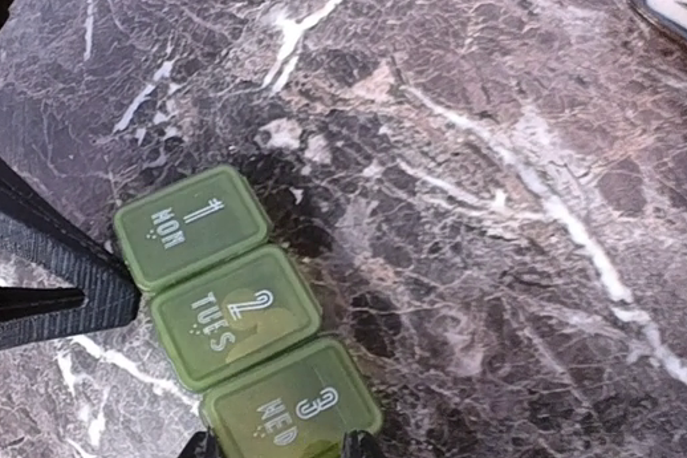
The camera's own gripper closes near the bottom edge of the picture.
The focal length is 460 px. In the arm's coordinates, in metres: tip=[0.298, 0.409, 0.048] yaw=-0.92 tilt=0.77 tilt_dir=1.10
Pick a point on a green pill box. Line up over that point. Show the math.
Green pill box: at (280, 420)
Spot straight below the gripper: (283, 452)
Error right in the picture: about -0.002 m
Error up in the picture: about 0.007 m
Picture right, in the arm's axes = (cos(yaw), sin(yaw)) = (cos(-0.92), sin(-0.92)) = (0.606, -0.796)
Picture up, in the arm's axes = (-sin(yaw), cos(yaw)) = (0.796, 0.606)
Move = error right * picture right + error up * picture up = -0.002 * (0.606, -0.796) + 0.007 * (0.796, 0.606) = (0.004, 0.006) m
Target = tip + move = (0.298, 0.409) + (0.004, 0.006) = (0.302, 0.415) m
Length of the move = sqrt(0.004^2 + 0.006^2) = 0.007 m
Lined up already (within 0.02 m)? 0.007 < 0.02, so yes
